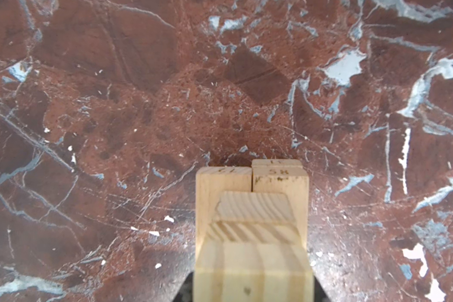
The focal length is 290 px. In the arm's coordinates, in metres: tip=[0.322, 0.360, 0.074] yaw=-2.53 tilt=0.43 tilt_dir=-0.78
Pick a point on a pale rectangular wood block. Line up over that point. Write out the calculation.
Pale rectangular wood block: pixel (216, 179)
Going straight down, the gripper lands at: (243, 286)
Gap right in the picture ≈ -0.015 m
Gap up in the picture ≈ 0.024 m
Picture right, in the arm's axes = (cos(yaw), sin(yaw)) = (cos(-2.53), sin(-2.53)) = (-0.819, -0.574)
Picture up, in the arm's axes = (-sin(yaw), cos(yaw)) = (0.574, -0.819)
Move = gap right × picture right + gap up × picture up = -0.015 × (-0.819, -0.574) + 0.024 × (0.574, -0.819) = (0.026, -0.011) m
New position = tip + move = (0.322, 0.360) + (0.026, -0.011) = (0.348, 0.349) m
Length of the move = √(0.026² + (-0.011)²) = 0.028 m
Lined up before moving (within 0.02 m)? 0.028 ≥ 0.02, so no
